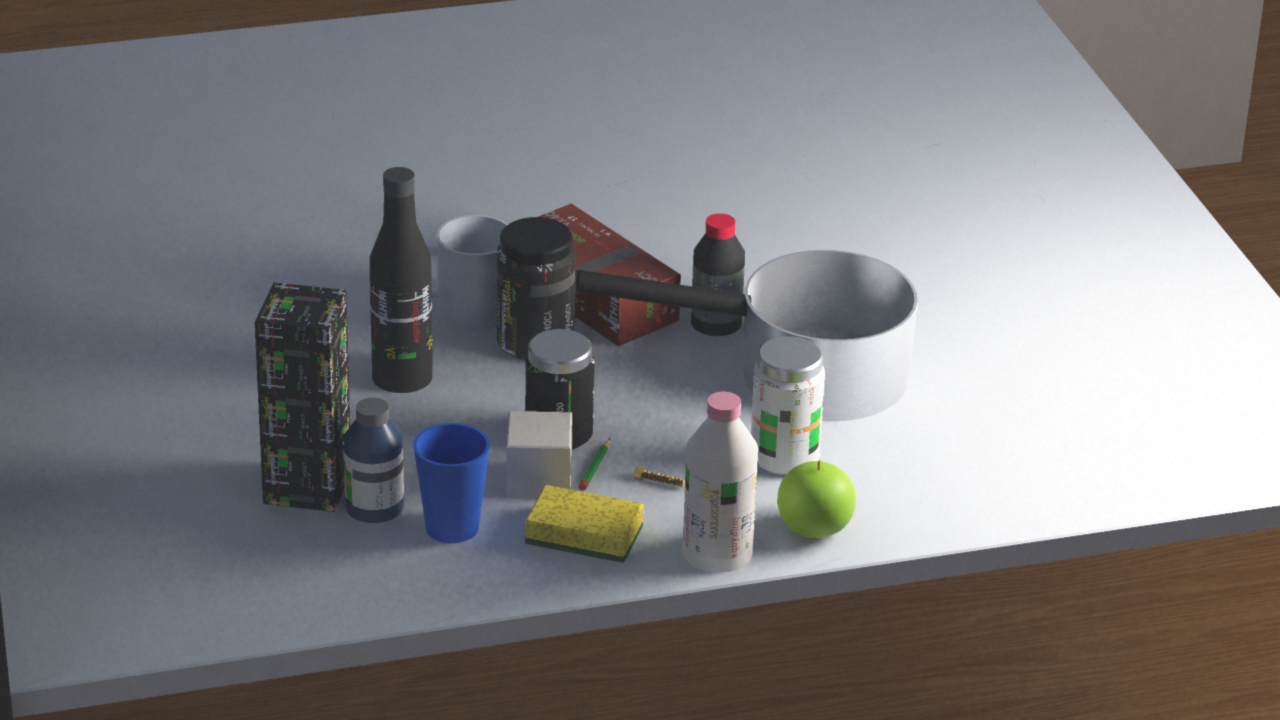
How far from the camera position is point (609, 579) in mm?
3027

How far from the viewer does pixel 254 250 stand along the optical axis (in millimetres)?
3494

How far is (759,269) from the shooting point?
3.30 metres

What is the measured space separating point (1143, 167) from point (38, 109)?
123.8 centimetres

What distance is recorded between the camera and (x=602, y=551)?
119.97 inches

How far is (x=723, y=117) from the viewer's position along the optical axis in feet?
12.34

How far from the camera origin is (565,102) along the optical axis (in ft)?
12.40

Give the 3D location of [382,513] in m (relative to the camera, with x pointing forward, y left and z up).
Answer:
(3.087, 0.239, -0.143)

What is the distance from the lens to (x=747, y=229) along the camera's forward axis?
3.55m

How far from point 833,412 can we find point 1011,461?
0.593ft

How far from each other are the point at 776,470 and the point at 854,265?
280 mm

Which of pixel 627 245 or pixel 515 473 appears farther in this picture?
pixel 627 245

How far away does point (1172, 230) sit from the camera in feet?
11.73

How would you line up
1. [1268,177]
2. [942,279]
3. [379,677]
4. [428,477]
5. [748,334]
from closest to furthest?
1. [428,477]
2. [748,334]
3. [942,279]
4. [379,677]
5. [1268,177]

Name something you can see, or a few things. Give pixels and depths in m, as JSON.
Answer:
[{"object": "pot", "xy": [814, 310], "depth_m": 3.372}, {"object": "box", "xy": [302, 395], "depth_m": 3.037}]

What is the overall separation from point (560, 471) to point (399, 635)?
254 millimetres

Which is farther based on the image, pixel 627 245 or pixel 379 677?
pixel 379 677

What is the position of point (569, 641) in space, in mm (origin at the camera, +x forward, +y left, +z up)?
(4314, 92, -366)
